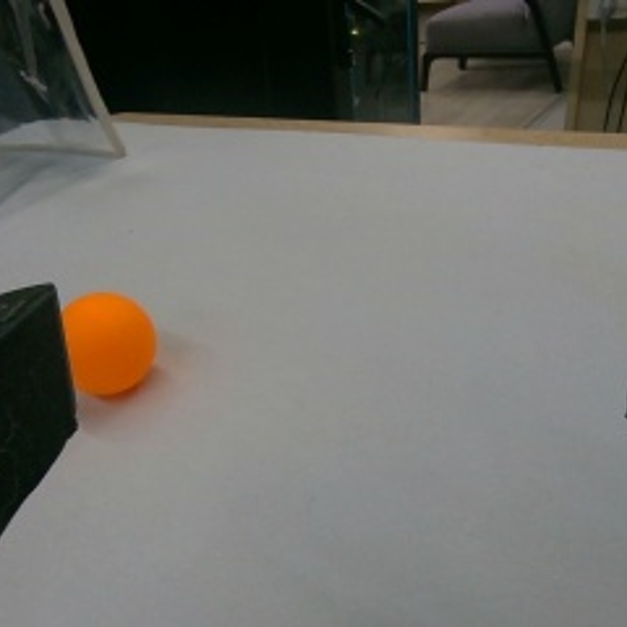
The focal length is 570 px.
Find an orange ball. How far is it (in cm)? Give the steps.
Pixel: (108, 325)
Endpoints: (109, 293), (109, 395)
Span in pixels = 395 − 293 = 102 px
True span ≈ 3.9 cm
Depth = focal length × true span / span in pixels = 570 × 3.9 / 102 = 21.8 cm
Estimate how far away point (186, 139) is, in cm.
54.0
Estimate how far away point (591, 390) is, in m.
0.195
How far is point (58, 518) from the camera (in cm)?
17.9
